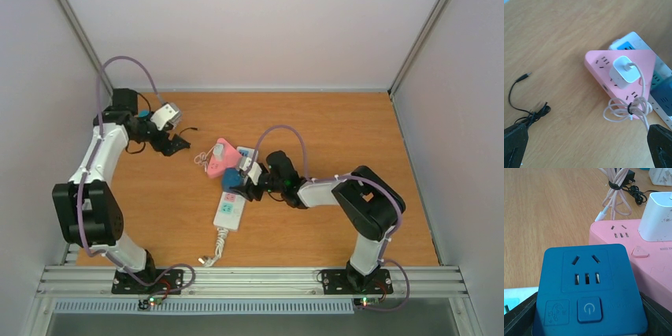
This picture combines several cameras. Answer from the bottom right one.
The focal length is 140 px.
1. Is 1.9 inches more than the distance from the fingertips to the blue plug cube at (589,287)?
Yes
